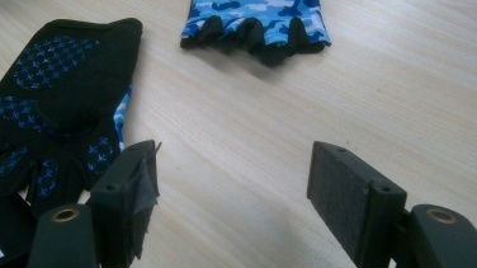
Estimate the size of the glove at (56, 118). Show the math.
True size ≈ 11.2 cm
Edge pixels: (22, 189), (104, 24)
Apparent size = √((104 - 22)² + (189 - 24)²) = 184 px
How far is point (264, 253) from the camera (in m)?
0.118
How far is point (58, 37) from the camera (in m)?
0.177
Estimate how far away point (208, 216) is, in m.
0.128
